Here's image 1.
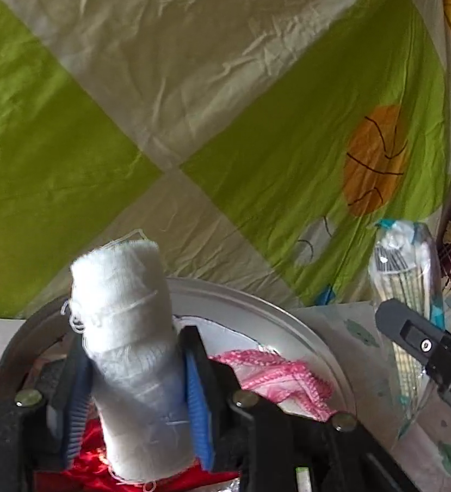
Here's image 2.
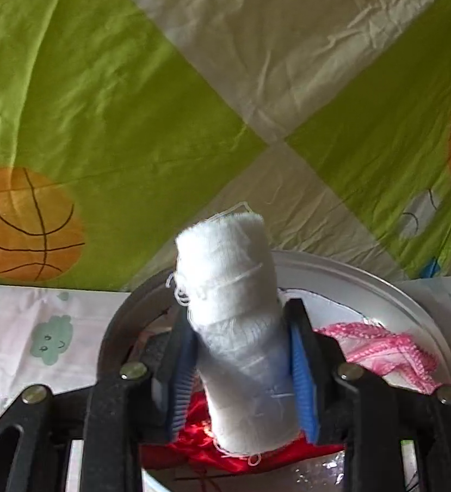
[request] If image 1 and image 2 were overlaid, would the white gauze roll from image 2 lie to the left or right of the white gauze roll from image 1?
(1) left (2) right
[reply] (2) right
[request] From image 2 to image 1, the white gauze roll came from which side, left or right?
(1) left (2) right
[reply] (2) right
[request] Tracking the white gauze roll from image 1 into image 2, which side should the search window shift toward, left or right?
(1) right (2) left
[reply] (1) right
